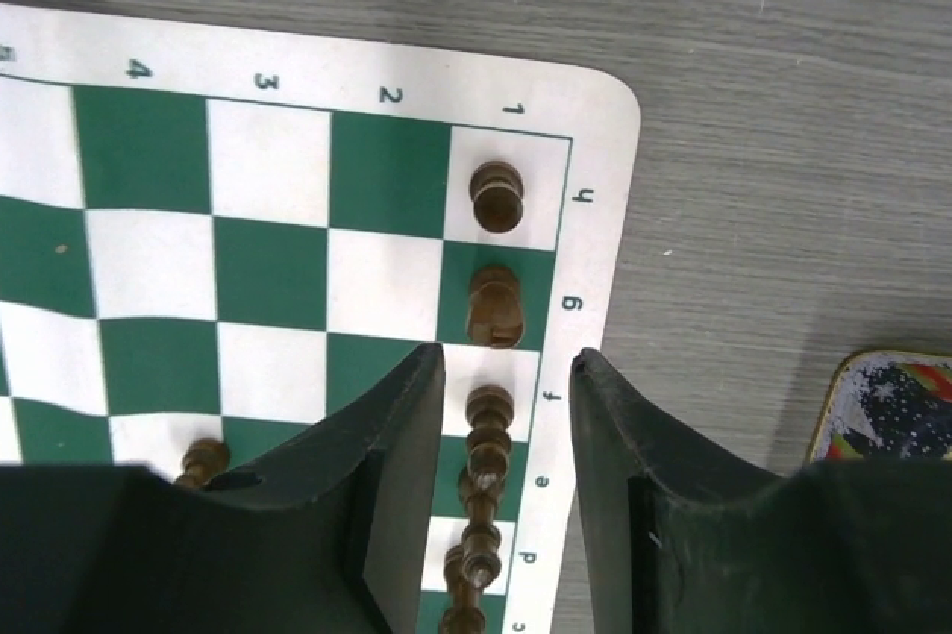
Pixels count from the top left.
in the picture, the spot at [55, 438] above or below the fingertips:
below
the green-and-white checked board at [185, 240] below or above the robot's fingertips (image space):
above
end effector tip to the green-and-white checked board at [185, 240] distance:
12 cm
